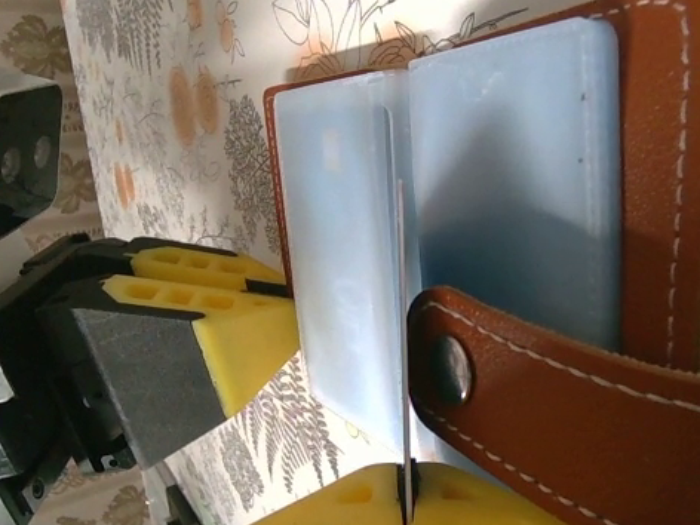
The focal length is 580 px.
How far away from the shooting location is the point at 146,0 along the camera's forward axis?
320 mm

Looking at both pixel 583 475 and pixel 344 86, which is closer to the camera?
pixel 583 475

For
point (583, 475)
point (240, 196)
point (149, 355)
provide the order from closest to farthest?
1. point (583, 475)
2. point (149, 355)
3. point (240, 196)

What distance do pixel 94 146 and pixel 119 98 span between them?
0.164 metres

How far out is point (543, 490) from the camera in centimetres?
7.2

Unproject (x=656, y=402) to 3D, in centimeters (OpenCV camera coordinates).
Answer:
(3.2, 1.5, 5.8)

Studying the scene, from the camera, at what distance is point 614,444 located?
62 millimetres

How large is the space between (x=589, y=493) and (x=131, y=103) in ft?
1.301

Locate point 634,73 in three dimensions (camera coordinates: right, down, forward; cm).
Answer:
(3.5, -2.3, 6.9)

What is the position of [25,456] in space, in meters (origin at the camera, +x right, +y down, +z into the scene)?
(-0.093, 0.056, 0.173)

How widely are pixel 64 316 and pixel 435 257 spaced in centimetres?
12.1

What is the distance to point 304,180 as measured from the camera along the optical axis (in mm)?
165

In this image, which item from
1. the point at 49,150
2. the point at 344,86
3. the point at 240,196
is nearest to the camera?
the point at 344,86

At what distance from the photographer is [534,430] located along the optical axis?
0.238 ft

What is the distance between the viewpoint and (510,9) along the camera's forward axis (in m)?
0.107

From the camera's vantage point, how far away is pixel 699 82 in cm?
6.1

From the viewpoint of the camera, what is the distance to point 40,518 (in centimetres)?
71.6

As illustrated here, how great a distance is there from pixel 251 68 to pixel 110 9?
0.239 m

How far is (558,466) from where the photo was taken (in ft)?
0.228

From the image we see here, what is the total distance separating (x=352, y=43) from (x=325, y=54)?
0.015 meters

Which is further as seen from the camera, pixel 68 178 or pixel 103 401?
pixel 68 178

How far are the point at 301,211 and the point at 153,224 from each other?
0.271m

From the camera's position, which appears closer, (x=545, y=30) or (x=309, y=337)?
(x=545, y=30)
